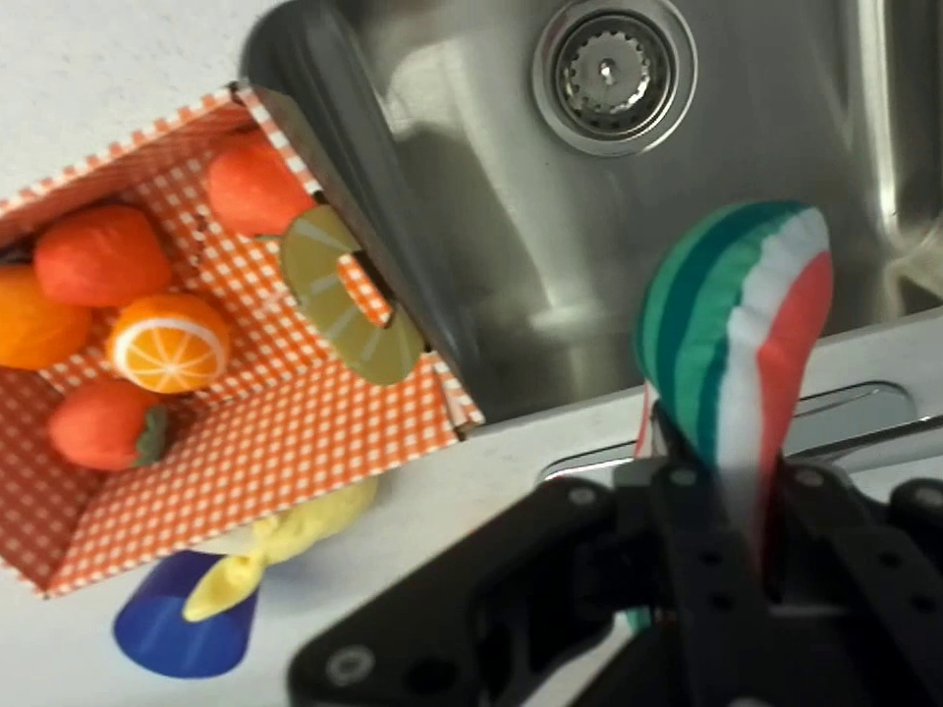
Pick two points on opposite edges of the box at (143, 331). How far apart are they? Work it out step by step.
True size: about 18.4 cm
Opposite edges: (64, 170), (239, 526)
Size in the image = sqrt((239 - 64)^2 + (526 - 170)^2) = 397 px
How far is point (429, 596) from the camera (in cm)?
9.7
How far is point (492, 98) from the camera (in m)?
0.518
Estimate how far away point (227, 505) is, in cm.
37.7
